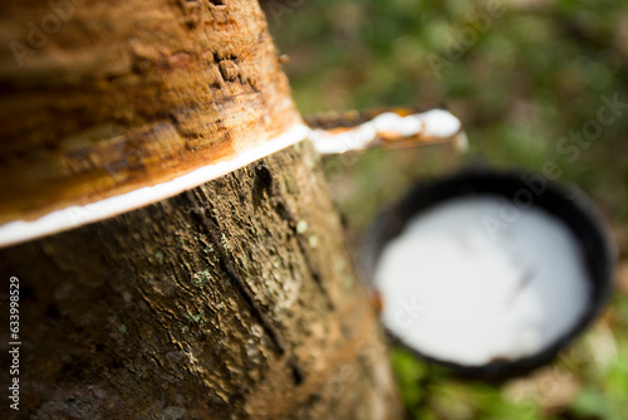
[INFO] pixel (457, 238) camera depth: 31 centimeters.
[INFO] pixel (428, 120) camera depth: 19 centimeters.
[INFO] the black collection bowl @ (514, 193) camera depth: 31 centimeters.
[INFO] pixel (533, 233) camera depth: 30 centimeters.
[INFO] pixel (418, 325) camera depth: 28 centimeters.
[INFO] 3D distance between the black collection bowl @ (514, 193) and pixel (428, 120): 14 centimeters.
